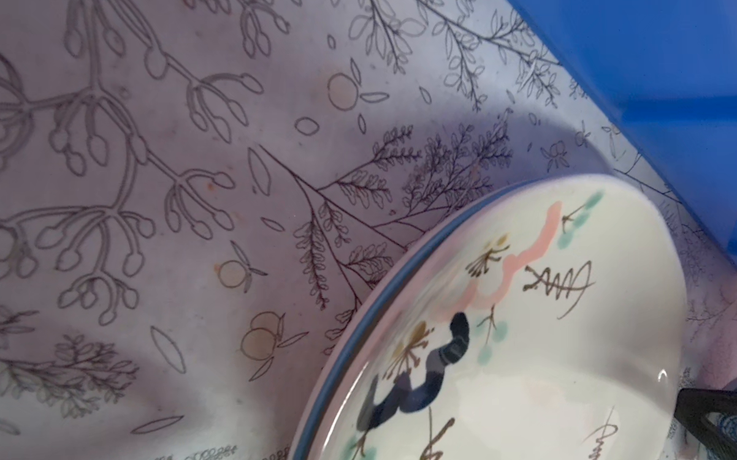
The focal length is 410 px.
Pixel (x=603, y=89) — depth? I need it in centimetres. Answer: About 15.3 centimetres
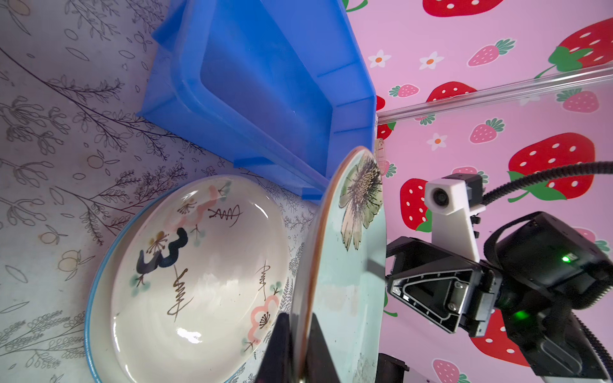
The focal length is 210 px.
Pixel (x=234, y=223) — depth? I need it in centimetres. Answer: About 24.5 centimetres
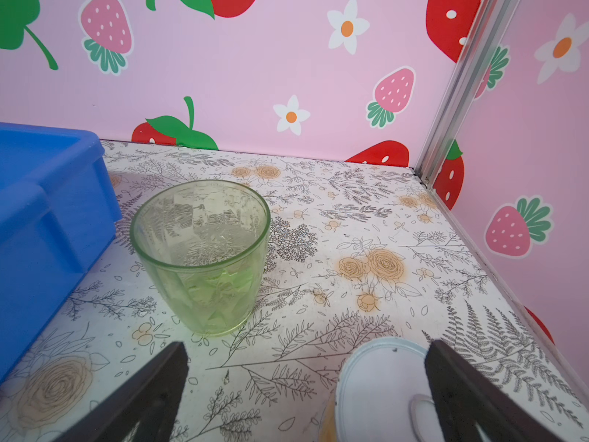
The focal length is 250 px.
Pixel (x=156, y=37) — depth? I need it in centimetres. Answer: About 37.2 centimetres
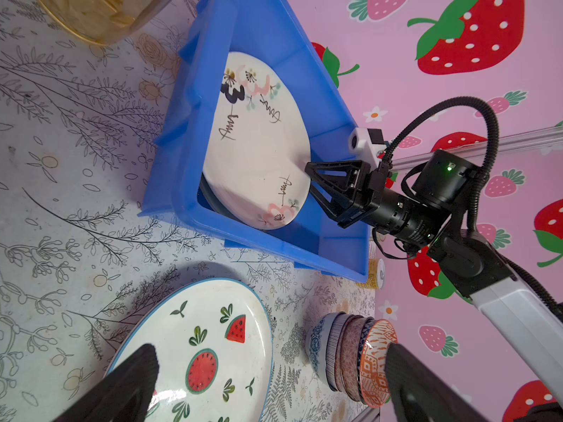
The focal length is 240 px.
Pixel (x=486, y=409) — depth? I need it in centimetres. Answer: About 59.4 centimetres
